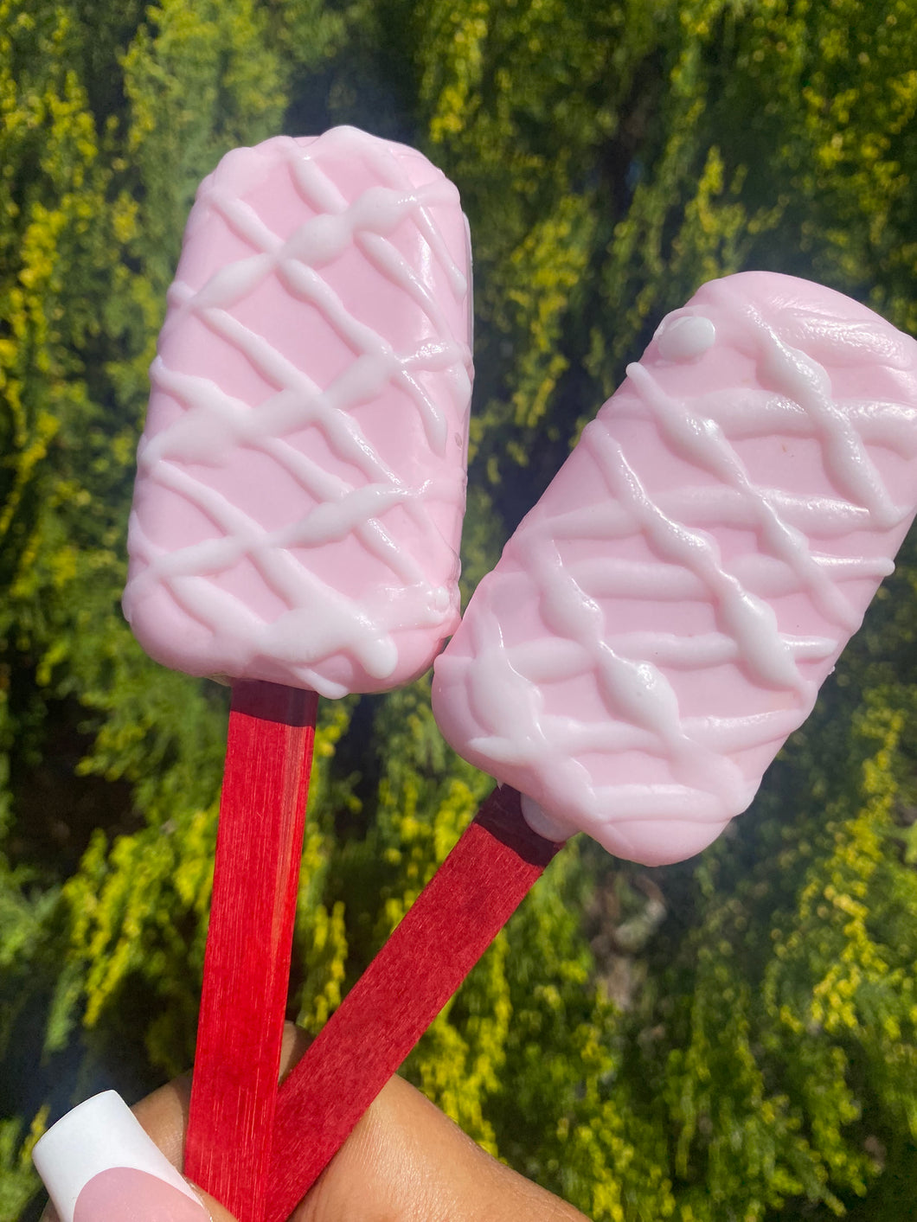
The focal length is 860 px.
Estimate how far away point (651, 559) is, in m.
0.098
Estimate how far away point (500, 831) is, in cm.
11.0
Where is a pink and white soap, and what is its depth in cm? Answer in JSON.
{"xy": [310, 420], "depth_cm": 10.4}
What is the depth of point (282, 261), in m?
0.105
